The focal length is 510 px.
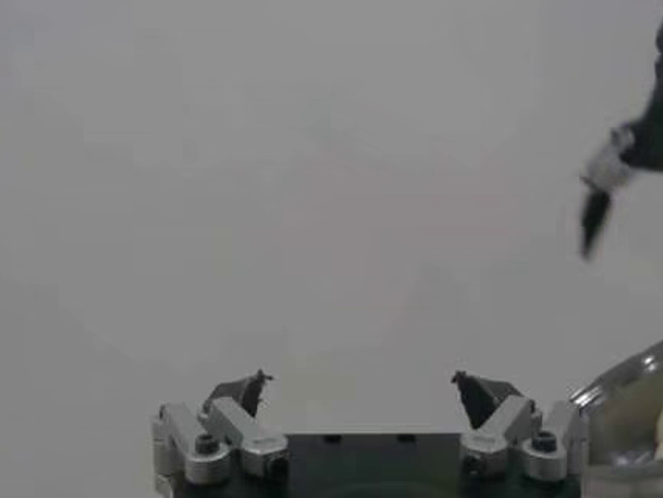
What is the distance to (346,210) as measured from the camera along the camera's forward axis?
651 mm

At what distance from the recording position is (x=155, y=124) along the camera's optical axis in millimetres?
655

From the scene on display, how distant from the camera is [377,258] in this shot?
2.107 ft

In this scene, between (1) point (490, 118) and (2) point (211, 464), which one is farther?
(1) point (490, 118)

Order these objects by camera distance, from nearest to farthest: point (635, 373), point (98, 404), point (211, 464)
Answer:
point (211, 464)
point (635, 373)
point (98, 404)

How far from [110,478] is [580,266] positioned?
0.63m

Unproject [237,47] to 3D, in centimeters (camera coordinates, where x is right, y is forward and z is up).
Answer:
(-12.5, 68.7, 26.7)

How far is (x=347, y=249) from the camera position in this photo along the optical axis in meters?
0.64

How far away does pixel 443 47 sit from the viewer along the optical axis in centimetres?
70.8

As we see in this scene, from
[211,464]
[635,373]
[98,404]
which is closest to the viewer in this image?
[211,464]

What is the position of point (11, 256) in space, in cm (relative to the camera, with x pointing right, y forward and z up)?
(-38.6, 61.2, -1.0)

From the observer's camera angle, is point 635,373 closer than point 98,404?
Yes

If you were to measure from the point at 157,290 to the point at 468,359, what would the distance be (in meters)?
0.39

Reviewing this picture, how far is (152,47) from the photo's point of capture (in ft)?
2.22

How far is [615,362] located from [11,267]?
749mm

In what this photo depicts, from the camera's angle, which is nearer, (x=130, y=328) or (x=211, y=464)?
(x=211, y=464)

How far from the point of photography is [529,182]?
2.220ft

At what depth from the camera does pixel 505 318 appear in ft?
2.08

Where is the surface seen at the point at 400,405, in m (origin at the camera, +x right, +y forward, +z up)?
(0.083, 0.605, -0.188)

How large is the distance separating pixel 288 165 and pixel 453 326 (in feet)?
0.95

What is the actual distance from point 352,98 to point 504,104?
208 millimetres

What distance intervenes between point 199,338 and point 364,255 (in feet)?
0.74

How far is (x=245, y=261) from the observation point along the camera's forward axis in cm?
63.1
